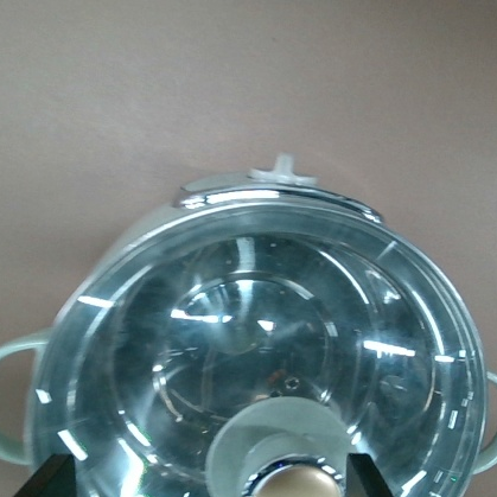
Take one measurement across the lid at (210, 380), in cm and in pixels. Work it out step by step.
Real span ≈ 22.9 cm
Edge pixels: (36, 380), (483, 380)
Span in the image = 483 − 36 = 447 px
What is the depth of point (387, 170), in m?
0.357
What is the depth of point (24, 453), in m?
0.246
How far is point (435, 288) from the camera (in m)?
0.232
